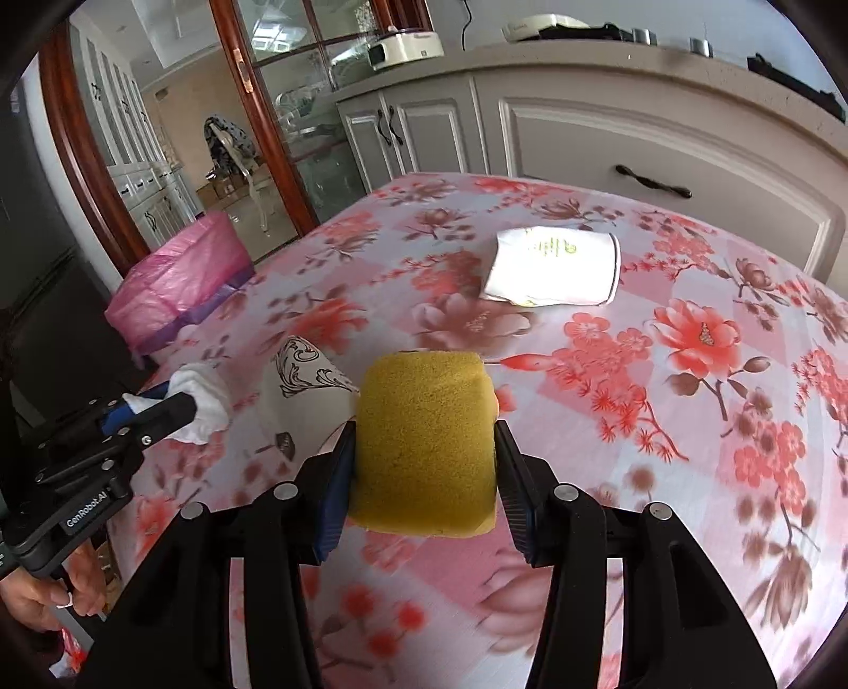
1. how wide the yellow sponge is?
A. 3 cm
B. 1 cm
C. 4 cm
D. 2 cm
C. 4 cm
2. If you measured straight from the pink floral cloth at (699, 393) to the yellow sponge at (428, 407) with a ruler, what would you get?
A. 16 cm
B. 22 cm
A. 16 cm
